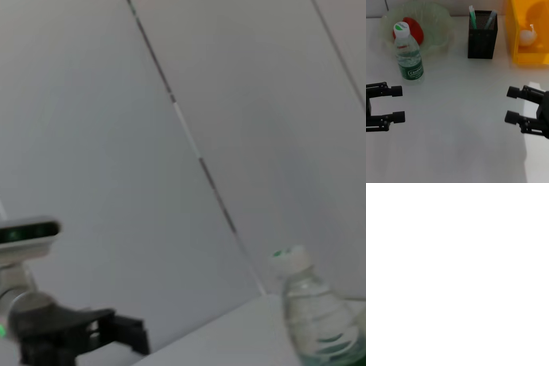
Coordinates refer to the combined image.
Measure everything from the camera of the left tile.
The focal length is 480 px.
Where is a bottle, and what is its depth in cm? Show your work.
Pixel: (314, 310)
Opposite edges: (287, 330), (335, 292)
Size in the image = sqrt((335 - 287)^2 + (330 - 292)^2) = 61 px
True size: about 5.7 cm
Distance = focal length * true size / size in the image = 480 * 5.7 / 61 = 44.9 cm
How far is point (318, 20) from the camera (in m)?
0.616
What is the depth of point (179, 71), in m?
0.930
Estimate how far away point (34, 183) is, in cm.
88.5
